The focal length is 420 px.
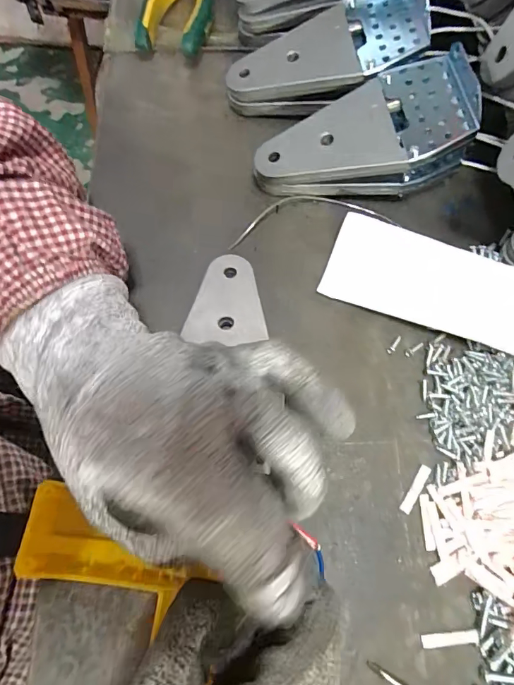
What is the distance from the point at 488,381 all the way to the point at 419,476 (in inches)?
2.86

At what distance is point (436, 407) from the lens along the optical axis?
25.1 centimetres

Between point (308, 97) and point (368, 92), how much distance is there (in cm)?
4.8

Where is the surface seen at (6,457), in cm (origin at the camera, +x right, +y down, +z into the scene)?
(-21.6, 10.0, 38.1)

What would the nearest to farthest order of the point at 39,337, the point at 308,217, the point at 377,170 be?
1. the point at 39,337
2. the point at 377,170
3. the point at 308,217

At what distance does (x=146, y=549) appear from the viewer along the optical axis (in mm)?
170

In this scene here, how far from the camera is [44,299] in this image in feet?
0.64

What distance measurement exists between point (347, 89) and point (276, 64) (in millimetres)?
59

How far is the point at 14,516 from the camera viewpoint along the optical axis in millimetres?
356

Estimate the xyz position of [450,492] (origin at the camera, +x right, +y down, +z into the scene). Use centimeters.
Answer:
(11.1, 8.5, 23.3)

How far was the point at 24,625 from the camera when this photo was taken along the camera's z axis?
13.93 inches

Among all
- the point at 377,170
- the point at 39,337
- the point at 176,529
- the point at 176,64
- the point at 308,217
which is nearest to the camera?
the point at 176,529

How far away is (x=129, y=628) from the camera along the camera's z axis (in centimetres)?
22.3

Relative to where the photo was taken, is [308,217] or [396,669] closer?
[396,669]

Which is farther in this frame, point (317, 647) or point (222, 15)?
point (222, 15)

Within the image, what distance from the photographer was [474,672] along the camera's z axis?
0.21m

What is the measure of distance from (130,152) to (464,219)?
0.25 meters

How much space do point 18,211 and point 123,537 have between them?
0.15 metres

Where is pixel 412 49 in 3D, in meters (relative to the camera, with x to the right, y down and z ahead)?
(0.103, -0.191, 0.266)

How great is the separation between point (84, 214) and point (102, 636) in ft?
0.70

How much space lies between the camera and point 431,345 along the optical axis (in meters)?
0.26

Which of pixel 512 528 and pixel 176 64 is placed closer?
pixel 512 528

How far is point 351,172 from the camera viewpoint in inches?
10.53
